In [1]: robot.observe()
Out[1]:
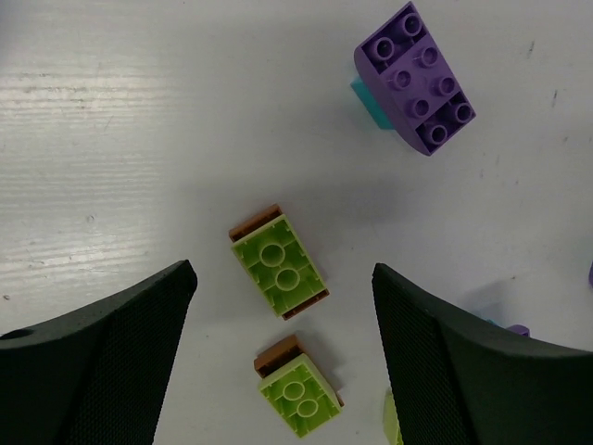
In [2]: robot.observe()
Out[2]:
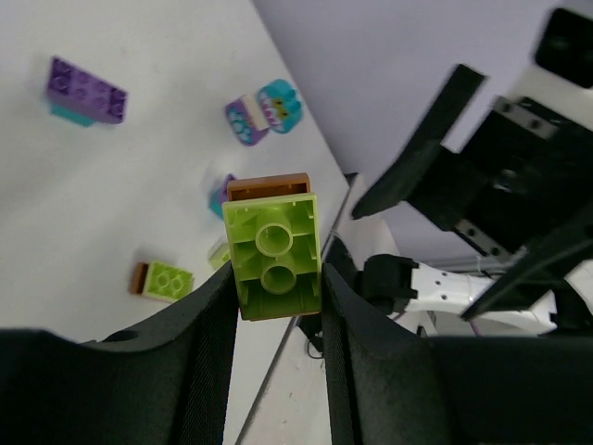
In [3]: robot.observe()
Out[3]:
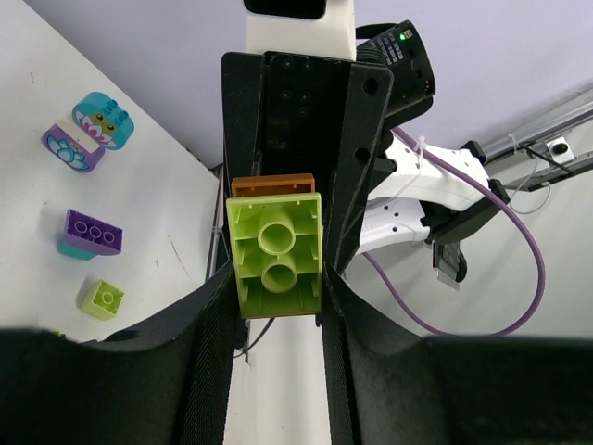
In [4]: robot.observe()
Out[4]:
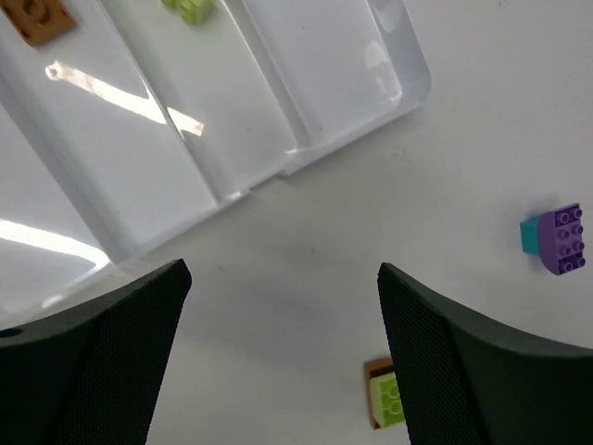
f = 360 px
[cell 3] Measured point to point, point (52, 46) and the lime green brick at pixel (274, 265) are 57.2 centimeters apart.
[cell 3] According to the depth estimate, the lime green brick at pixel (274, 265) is 12.5 centimeters from the camera.
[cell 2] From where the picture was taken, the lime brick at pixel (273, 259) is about 12.7 centimeters away.
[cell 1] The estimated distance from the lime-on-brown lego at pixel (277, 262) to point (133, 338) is 9.2 centimeters.
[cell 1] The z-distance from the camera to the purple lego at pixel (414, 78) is 16.6 centimeters.
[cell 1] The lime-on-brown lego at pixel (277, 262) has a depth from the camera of 18.2 centimeters.
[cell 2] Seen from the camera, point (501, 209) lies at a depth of 23.1 centimeters.
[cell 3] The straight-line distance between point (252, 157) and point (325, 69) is 5.7 centimeters.
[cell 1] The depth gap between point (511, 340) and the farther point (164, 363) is 4.8 centimeters.
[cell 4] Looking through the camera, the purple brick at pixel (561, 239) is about 32.8 centimeters away.
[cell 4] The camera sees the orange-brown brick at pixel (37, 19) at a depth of 22.5 centimeters.
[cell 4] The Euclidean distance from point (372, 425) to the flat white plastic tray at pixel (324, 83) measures 31.8 centimeters.
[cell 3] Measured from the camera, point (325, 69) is 17.6 centimeters away.
